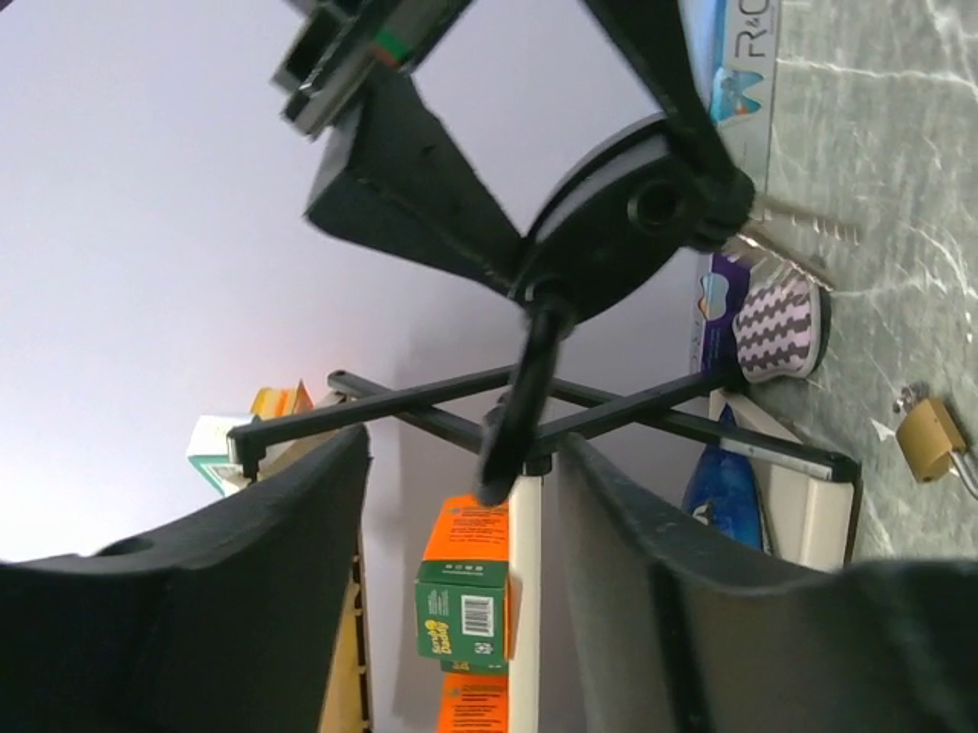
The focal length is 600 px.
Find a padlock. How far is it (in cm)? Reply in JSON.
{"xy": [928, 435], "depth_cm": 31.1}
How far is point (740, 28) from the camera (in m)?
0.548
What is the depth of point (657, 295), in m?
0.663
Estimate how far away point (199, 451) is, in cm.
46.1
